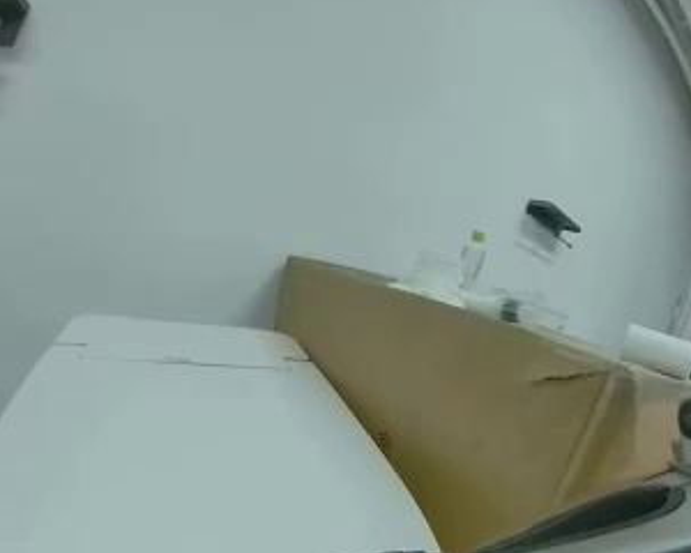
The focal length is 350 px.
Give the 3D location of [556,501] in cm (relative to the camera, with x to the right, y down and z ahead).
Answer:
(16.5, 16.9, 20.2)

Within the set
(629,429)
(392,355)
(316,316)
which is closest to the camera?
(629,429)

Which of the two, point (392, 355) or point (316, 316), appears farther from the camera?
point (316, 316)

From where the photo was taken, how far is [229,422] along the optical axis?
341 millimetres

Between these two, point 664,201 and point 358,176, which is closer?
point 358,176

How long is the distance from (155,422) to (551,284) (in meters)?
1.576

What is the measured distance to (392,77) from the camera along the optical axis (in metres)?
0.946

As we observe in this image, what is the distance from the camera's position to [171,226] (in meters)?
0.769

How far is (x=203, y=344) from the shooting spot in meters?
0.547

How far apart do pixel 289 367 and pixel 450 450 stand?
0.305 meters

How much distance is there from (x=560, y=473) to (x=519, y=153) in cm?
125.1

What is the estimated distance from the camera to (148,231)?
74.9 cm

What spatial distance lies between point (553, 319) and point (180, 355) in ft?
3.636

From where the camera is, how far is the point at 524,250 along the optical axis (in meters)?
1.294

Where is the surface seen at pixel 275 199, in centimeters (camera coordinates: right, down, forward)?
(-16.7, -18.6, 86.4)

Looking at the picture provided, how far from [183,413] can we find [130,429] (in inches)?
2.37

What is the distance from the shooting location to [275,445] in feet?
1.043

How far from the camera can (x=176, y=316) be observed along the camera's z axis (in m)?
0.793

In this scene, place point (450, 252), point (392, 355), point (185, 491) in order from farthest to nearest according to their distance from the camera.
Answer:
point (450, 252), point (392, 355), point (185, 491)

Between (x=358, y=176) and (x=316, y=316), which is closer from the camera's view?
(x=316, y=316)

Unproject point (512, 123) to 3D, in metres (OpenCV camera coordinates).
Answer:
(0.558, -0.567, 1.160)

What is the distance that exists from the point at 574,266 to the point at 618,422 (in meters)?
1.576

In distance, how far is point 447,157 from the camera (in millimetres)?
1065
